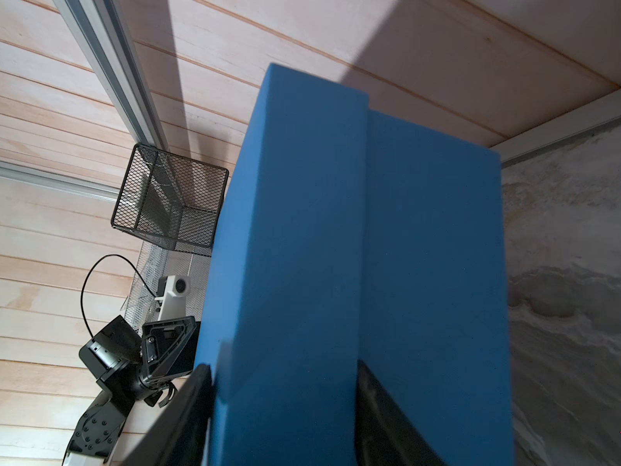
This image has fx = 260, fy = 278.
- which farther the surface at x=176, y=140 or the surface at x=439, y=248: surface at x=176, y=140
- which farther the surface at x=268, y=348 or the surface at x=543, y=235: surface at x=543, y=235
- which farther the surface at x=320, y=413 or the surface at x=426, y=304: surface at x=426, y=304
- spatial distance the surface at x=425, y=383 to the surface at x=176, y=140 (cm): 43.4
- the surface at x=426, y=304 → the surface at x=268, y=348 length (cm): 6.0
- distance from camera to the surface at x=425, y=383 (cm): 9.4
